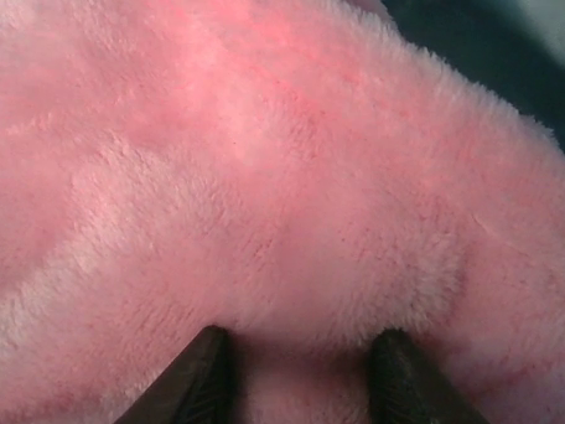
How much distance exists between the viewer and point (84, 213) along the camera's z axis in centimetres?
10.1

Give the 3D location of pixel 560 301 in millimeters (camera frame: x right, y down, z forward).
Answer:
(49, 16, 85)

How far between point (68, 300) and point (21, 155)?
34 mm

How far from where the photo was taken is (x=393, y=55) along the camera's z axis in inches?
3.51

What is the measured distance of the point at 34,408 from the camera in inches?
3.59

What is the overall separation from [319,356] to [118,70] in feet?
0.24

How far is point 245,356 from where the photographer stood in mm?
94

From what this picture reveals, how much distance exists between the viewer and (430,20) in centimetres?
22.3

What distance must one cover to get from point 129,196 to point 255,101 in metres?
0.03

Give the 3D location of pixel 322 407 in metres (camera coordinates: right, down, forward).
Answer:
(0.008, 0.036, 0.092)

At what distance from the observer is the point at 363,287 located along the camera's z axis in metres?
0.09

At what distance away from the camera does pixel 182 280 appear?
96 millimetres

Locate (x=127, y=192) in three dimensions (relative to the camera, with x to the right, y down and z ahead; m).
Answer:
(-0.032, -0.004, 0.100)

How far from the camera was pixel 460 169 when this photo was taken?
0.292ft

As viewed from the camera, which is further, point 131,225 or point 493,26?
point 493,26

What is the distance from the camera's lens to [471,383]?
0.09 m

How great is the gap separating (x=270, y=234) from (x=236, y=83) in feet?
0.11

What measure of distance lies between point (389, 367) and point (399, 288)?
0.01m

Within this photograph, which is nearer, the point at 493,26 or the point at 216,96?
the point at 216,96

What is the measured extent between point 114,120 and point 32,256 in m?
0.03
